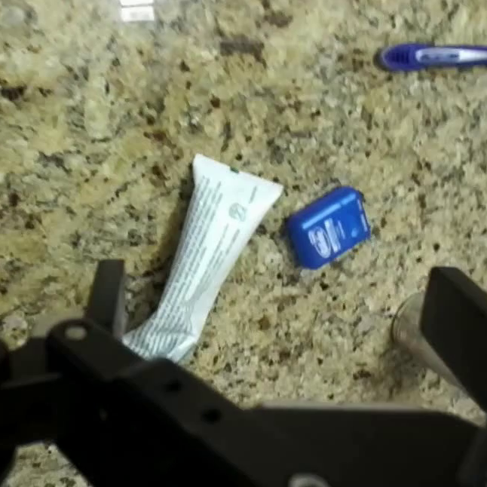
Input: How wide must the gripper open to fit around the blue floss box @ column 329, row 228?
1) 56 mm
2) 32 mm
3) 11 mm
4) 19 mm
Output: 1) 56 mm
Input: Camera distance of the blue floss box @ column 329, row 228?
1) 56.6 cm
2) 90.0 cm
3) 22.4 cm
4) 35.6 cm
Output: 4) 35.6 cm
